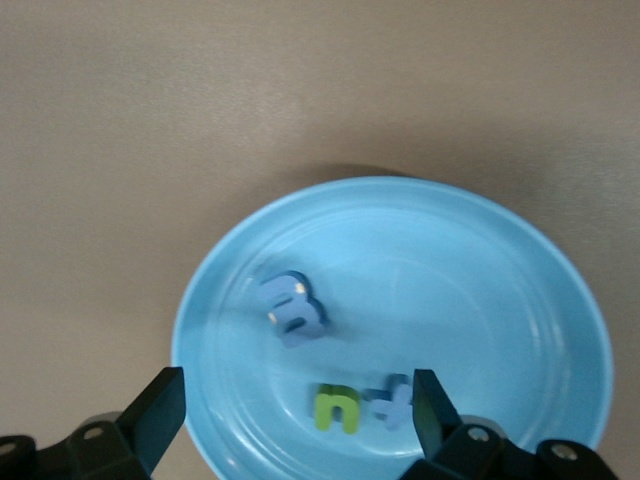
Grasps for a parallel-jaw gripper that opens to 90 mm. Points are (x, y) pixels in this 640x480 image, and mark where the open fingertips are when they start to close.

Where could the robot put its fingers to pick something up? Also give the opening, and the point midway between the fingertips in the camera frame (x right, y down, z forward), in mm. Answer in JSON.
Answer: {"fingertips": [[297, 403], [380, 412]], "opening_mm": 44, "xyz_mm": [8, 87, 206]}

